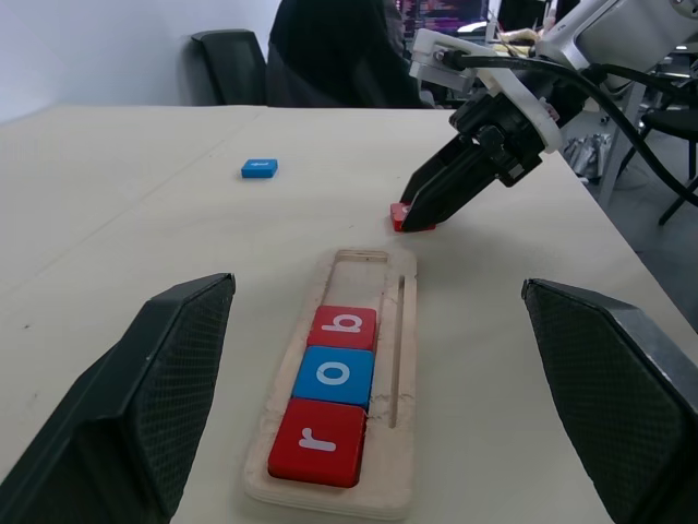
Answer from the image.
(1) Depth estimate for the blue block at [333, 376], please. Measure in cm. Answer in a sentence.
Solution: The range from the camera to the blue block at [333, 376] is 18 centimetres.
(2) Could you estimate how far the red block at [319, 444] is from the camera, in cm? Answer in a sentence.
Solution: The red block at [319, 444] appears at a camera distance of 15 centimetres.
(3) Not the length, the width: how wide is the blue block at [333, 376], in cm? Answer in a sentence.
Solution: To grasp the blue block at [333, 376], the gripper must open about 3 centimetres.
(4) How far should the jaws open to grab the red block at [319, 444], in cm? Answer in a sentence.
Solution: To fit around the red block at [319, 444], the fingers should spread 3 centimetres.
